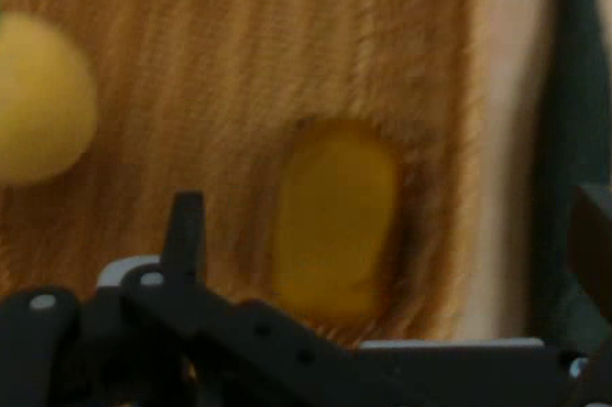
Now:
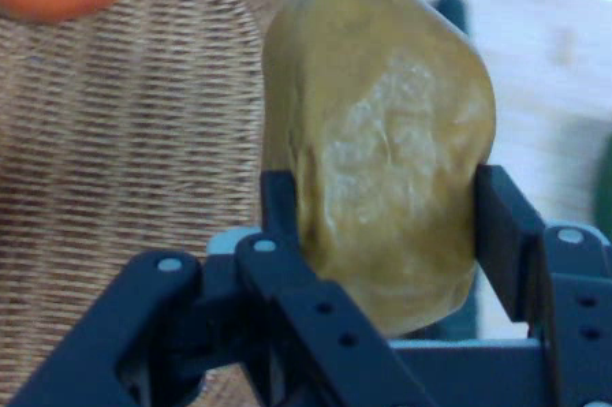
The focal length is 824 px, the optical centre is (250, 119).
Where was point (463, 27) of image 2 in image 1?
out of view
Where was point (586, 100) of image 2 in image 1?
out of view
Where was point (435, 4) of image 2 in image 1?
out of view
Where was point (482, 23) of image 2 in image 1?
out of view
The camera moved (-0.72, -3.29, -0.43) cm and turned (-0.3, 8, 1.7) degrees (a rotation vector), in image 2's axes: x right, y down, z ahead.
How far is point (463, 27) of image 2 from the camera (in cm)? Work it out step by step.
Match in image 1: out of view, so can't triangulate
Depth ≈ 43.1 cm
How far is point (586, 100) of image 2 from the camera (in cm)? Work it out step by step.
Match in image 1: out of view, so can't triangulate
Depth ≈ 43.7 cm
